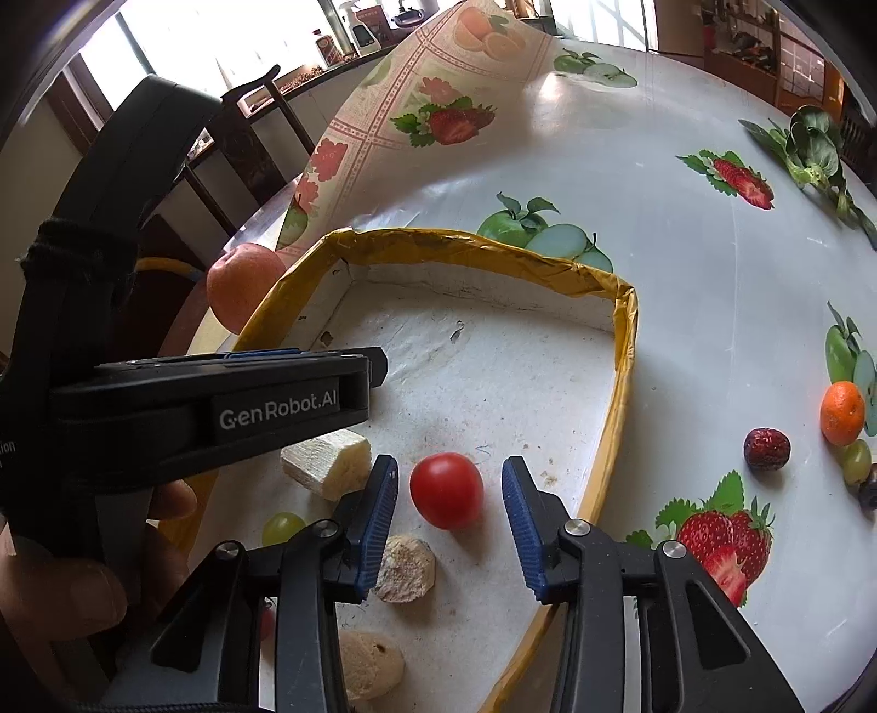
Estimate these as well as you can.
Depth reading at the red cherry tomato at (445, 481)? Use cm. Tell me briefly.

12.5 cm or so.

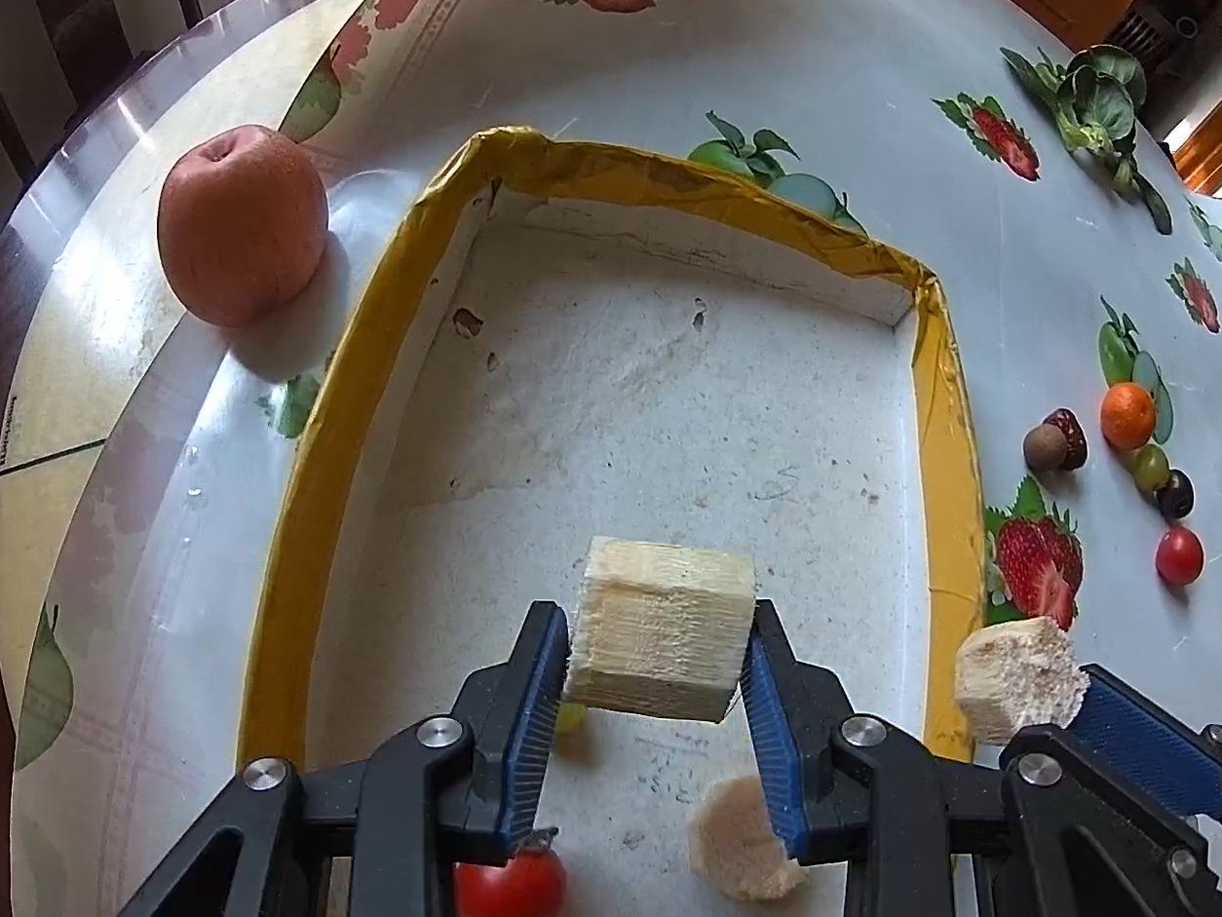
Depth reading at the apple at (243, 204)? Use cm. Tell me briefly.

14.7 cm or so.

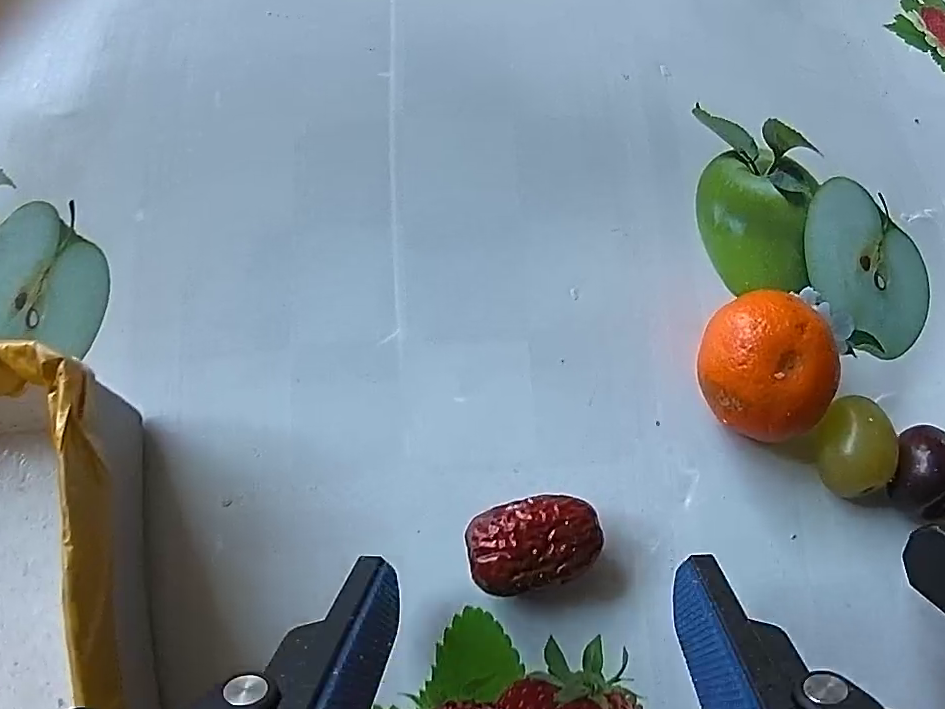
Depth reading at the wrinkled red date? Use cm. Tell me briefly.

12.2 cm or so.

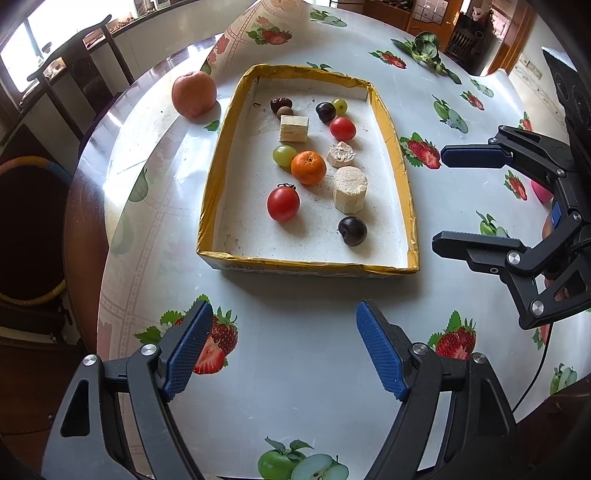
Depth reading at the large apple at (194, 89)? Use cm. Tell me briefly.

24.0 cm or so.

